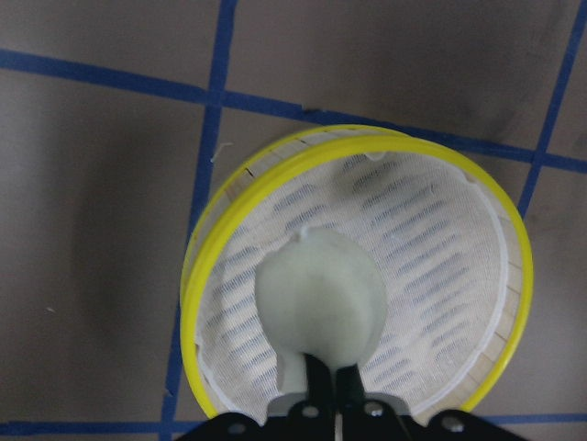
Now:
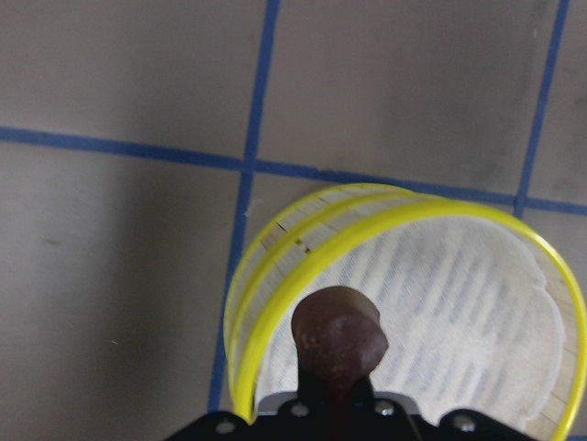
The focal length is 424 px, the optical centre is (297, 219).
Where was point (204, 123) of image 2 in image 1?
[159, 39]
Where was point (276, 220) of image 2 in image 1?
[246, 166]
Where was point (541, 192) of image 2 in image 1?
[563, 148]
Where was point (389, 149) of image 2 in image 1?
[390, 86]
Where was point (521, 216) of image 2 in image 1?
[536, 175]
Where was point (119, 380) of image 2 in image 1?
[58, 352]
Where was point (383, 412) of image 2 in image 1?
on the gripper
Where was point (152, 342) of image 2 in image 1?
[97, 309]
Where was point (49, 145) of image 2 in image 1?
out of view
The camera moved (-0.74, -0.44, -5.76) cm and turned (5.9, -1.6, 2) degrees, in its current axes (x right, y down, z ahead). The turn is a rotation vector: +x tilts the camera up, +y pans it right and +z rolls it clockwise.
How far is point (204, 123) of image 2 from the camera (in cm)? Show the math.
Match in image 1: (159, 39)
Lens distortion: small
Without the rotation = (159, 39) rotated by (-5.9, 1.6, -2) degrees = (172, 94)
Disparity in x = 172 - 204 = -32 px
Pixels from centre = 172 - 297 = -125 px
Depth = (focal length * move right - pixels from centre * move ahead) / disparity = (424 * (-0.74) - (-125) * (-5.76)) / (-32) = (-313.76 - 720) / (-32) = -1033.76 / (-32) = 32.3 cm
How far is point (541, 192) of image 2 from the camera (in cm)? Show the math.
Match in image 1: (563, 148)
Lens distortion: small
Without the rotation = (563, 148) rotated by (-5.9, 1.6, -2) degrees = (574, 182)
Disparity in x = 574 - 541 = 33 px
Pixels from centre = 574 - 297 = 277 px
Depth = (focal length * move right - pixels from centre * move ahead) / disparity = (424 * (-0.74) - 277 * (-5.76)) / 33 = (-313.76 - (-1595.52)) / 33 = 1281.76 / 33 = 38.8 cm
